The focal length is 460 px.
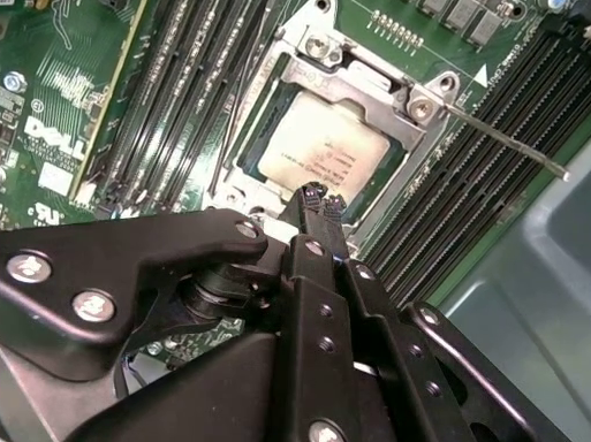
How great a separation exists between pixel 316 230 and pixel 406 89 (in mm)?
73

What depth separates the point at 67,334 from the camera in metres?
0.063

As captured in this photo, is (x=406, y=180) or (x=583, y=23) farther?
(x=406, y=180)

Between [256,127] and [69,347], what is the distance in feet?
0.443

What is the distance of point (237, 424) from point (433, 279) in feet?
0.542

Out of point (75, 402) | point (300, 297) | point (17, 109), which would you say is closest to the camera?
point (75, 402)

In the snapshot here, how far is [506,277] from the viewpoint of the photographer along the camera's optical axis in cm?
19.6

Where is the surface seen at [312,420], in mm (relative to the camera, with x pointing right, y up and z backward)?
(3, -29, -65)

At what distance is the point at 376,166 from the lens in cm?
18.6

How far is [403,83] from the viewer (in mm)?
173

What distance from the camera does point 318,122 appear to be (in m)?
0.179

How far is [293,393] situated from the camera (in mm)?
69

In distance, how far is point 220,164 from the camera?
190 millimetres

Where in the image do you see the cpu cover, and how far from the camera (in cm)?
(376, 86), 17.0 cm

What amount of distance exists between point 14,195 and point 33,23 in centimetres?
7.5

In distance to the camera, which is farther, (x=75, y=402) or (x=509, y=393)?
(x=509, y=393)

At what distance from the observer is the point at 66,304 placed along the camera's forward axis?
66 mm

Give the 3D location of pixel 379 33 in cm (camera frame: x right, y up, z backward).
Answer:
(3.1, 6.9, -17.2)
